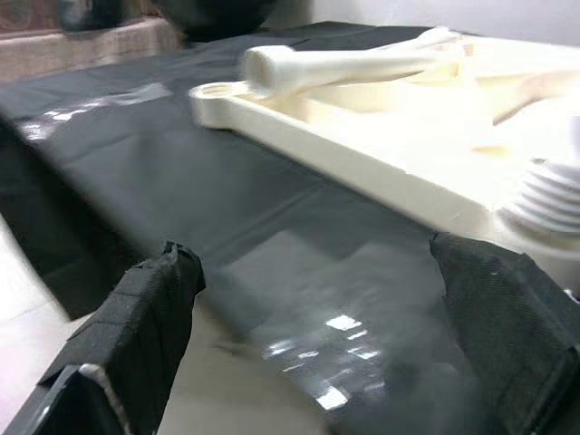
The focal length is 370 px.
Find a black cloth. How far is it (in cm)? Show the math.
Position in the image: (517, 322)
Endpoints: (477, 241), (562, 408)
Span in the image = √((562 − 477)² + (408 − 241)²) = 187 px
True span ≈ 3.8 cm
Depth = focal length × true span ÷ span in the image = 370 × 3.8 ÷ 187 = 7.5 cm
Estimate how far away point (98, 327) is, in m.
0.065
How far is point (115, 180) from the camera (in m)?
0.339
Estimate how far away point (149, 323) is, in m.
0.071
